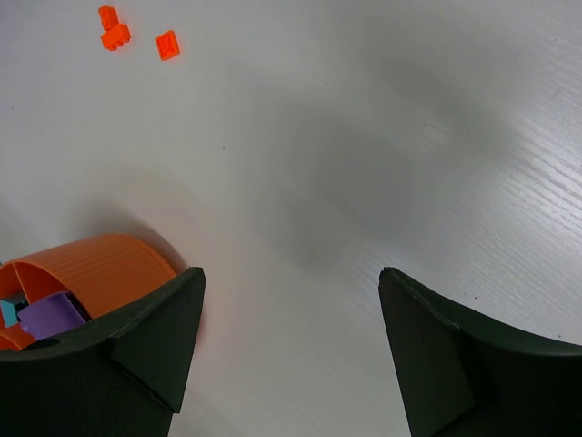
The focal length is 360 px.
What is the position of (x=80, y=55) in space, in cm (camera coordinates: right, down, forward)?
(-18.7, -14.3, 30.4)

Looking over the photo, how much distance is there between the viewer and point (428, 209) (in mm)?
216

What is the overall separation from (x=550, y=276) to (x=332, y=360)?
15.6cm

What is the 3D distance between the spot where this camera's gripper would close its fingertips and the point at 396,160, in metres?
0.110

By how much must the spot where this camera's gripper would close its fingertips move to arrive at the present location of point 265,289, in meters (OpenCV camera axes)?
(-0.023, 0.031, 0.134)

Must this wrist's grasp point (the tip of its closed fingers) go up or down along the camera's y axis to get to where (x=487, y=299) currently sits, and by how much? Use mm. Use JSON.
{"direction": "down", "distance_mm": 25}

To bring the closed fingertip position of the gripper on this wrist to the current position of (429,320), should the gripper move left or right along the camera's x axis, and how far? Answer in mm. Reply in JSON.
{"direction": "right", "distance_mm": 38}

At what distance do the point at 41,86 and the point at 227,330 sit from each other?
0.289 meters

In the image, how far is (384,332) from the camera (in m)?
0.249

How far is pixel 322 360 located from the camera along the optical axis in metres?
0.277

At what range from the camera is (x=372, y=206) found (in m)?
0.230

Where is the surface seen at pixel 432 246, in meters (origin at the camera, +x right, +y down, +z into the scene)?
(0.083, 0.014, 0.220)

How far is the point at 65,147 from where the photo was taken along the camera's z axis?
1.124ft

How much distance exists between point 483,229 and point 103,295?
0.249 m

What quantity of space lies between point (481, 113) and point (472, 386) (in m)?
0.164

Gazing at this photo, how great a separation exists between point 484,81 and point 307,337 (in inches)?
8.17

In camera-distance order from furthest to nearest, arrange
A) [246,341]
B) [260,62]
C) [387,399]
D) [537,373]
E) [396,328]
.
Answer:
1. [246,341]
2. [387,399]
3. [260,62]
4. [396,328]
5. [537,373]

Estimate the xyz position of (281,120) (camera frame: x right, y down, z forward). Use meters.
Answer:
(-0.011, -0.069, 0.242)

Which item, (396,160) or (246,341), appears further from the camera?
(246,341)

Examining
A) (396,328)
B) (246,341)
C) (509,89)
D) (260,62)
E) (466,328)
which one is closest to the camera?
(466,328)

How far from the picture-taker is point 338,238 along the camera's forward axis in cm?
24.5

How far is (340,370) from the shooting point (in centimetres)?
27.2

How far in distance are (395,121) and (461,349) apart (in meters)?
0.162

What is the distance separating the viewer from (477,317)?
0.091 m

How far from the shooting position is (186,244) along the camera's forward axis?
1.006 feet

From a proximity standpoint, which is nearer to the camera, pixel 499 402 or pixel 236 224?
pixel 499 402

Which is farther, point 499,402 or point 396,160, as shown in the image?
point 396,160
